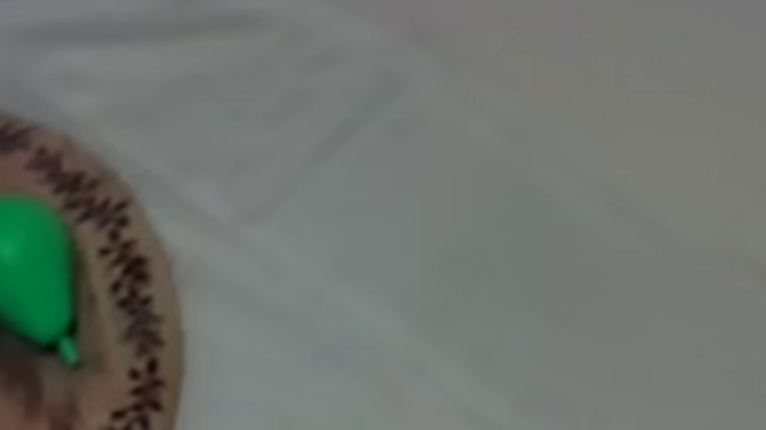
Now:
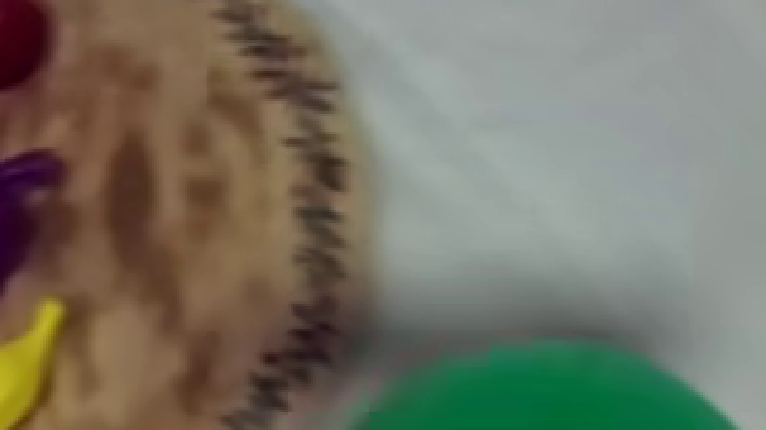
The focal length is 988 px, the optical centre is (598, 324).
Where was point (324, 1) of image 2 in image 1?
[110, 144]
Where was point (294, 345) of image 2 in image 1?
[134, 400]
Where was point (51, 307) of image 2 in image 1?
out of view
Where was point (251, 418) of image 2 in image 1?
out of view
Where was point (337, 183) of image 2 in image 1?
[143, 275]
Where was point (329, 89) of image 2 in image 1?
[123, 207]
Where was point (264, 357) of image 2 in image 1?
[113, 414]
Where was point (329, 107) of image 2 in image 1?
[126, 220]
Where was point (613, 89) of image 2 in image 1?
[338, 177]
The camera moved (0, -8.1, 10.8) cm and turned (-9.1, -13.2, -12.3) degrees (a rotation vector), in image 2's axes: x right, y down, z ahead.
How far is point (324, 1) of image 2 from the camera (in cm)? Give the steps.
Same point in image 1: (110, 144)
Lens distortion: too large to triangulate
Depth ≈ 40.3 cm
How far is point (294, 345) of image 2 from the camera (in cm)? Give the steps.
Same point in image 1: (134, 400)
Lens distortion: too large to triangulate
Depth ≈ 36.2 cm
